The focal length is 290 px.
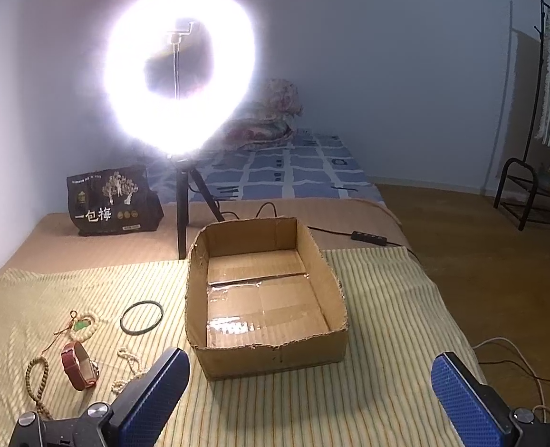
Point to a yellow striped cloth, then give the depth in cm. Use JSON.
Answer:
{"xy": [305, 432], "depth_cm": 23.0}

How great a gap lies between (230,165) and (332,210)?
55.0cm

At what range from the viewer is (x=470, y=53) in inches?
53.12

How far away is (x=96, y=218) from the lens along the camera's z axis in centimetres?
60.0

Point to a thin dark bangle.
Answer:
[142, 316]

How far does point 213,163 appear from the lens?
1109 mm

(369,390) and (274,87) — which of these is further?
(274,87)

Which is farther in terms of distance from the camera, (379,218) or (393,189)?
(393,189)

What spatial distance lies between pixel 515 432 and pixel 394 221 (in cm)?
64.1

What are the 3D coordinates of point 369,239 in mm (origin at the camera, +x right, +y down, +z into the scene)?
(183, 30, 549)

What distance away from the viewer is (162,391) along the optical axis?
81 mm

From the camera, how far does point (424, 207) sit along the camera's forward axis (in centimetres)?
153.9

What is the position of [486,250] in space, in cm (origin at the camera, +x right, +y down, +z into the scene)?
(99.0, 9.6, 111.8)

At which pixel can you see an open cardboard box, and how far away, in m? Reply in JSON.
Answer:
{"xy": [265, 287], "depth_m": 0.426}

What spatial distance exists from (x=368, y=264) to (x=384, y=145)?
148.2 centimetres

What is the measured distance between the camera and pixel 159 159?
1.236m

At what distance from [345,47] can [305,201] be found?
1276 millimetres

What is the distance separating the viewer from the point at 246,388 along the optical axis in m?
0.281

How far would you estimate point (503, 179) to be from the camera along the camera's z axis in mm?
1451

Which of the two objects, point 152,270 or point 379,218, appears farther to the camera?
point 379,218
